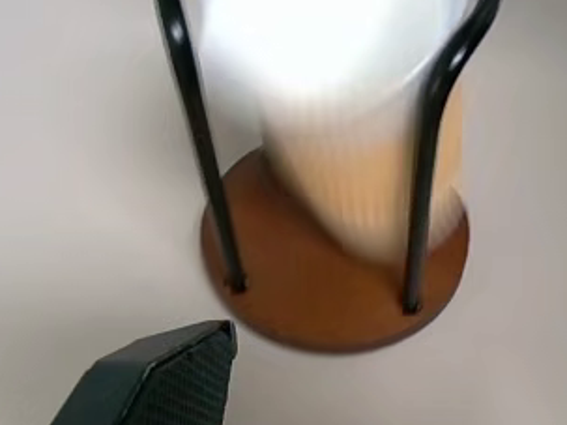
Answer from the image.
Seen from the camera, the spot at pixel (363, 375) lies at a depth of 10.4 inches.
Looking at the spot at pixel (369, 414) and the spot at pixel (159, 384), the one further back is the spot at pixel (369, 414).
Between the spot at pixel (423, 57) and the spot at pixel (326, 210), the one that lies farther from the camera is the spot at pixel (326, 210).
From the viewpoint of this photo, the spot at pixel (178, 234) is 12.0 inches away.
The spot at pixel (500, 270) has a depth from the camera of 11.2 inches.
